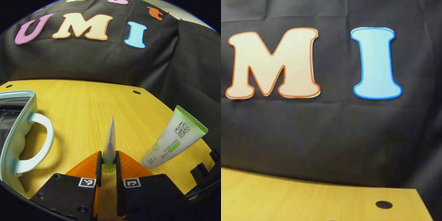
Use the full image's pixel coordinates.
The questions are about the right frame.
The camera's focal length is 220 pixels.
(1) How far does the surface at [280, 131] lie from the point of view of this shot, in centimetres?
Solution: 74.3 centimetres.
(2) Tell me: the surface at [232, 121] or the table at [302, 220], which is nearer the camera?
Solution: The table at [302, 220].
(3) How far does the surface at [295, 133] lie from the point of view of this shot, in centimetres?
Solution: 74.2 centimetres.
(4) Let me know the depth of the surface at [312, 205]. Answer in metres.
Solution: 0.564 metres.
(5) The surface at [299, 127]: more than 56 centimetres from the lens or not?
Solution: Yep.
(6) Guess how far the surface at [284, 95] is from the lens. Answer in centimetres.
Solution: 73.9 centimetres.
